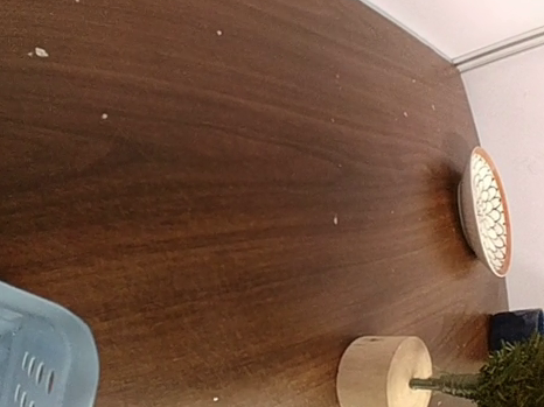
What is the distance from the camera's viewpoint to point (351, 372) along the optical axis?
0.28 m

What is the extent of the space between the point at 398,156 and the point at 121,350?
35.6 centimetres

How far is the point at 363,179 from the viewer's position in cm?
36.9

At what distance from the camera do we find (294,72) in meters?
0.33

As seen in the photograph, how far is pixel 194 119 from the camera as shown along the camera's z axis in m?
0.25

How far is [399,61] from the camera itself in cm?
50.1

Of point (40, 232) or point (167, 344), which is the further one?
point (167, 344)

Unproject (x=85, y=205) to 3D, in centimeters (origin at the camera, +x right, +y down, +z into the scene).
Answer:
(-9.7, 0.0, 19.0)

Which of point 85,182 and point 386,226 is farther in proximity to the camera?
point 386,226

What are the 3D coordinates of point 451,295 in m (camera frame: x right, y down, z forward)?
(0.231, 0.115, 0.458)

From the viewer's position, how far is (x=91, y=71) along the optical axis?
20.6 cm

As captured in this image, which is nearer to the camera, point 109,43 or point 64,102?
point 64,102

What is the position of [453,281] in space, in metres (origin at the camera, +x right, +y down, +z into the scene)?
(0.240, 0.099, 0.473)

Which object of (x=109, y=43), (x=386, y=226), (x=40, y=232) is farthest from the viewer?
(x=386, y=226)

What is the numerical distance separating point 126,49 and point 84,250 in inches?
5.03

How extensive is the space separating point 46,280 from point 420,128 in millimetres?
470

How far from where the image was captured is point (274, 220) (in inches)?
10.93

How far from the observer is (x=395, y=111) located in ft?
1.48

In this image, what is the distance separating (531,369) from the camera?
0.564 ft

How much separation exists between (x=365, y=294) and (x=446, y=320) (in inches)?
7.15

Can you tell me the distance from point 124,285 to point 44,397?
0.313 feet

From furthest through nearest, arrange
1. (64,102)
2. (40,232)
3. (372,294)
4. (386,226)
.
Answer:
1. (386,226)
2. (372,294)
3. (64,102)
4. (40,232)

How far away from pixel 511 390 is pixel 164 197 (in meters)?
0.24
